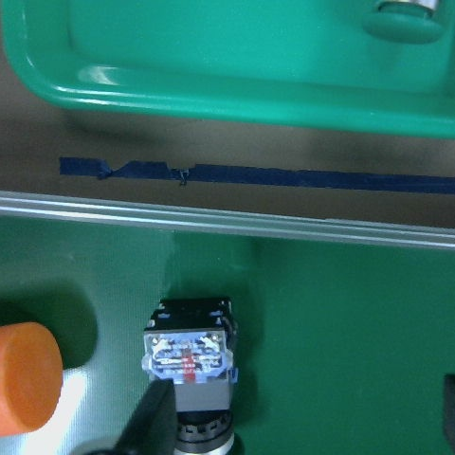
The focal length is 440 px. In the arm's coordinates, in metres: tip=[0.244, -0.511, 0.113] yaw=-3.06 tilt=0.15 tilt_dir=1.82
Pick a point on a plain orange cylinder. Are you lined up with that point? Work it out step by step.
Plain orange cylinder: at (16, 369)
Spot straight below the gripper: (296, 325)
Gap right in the image ≈ -0.118 m
Gap up in the image ≈ -0.003 m
Image right, in the arm's axes = (cos(yaw), sin(yaw)) = (cos(-3.06), sin(-3.06)) = (-0.997, -0.082)
Image up, in the arm's axes = (-sin(yaw), cos(yaw)) = (0.082, -0.997)
Move = gap right * image right + gap up * image up = -0.118 * (-0.997, -0.082) + (-0.003) * (0.082, -0.997) = (0.117, 0.013) m
Target = tip + move = (0.244, -0.511) + (0.117, 0.013) = (0.361, -0.498) m
Length of the move = sqrt(0.117^2 + 0.013^2) = 0.118 m
Lined up (within 0.02 m)? 0.118 >= 0.02, so no
